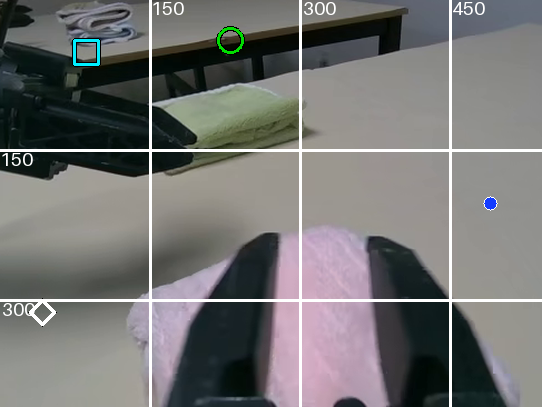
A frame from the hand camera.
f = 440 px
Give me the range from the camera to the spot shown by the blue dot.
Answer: 14.0 inches.
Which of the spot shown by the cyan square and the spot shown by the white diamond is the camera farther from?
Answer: The spot shown by the cyan square.
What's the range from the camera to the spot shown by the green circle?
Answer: 45.4 inches.
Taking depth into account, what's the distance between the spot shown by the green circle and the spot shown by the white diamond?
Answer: 39.6 inches.
